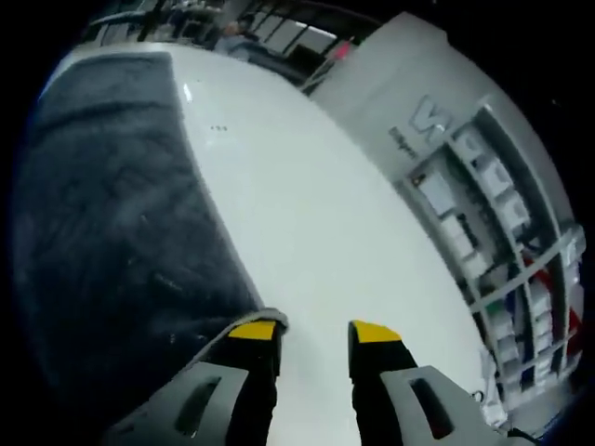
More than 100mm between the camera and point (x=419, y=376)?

nope

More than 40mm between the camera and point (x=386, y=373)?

yep

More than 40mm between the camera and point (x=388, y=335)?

yep

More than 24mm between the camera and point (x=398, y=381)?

yep

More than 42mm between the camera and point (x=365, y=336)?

yep

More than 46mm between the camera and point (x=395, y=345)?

yep

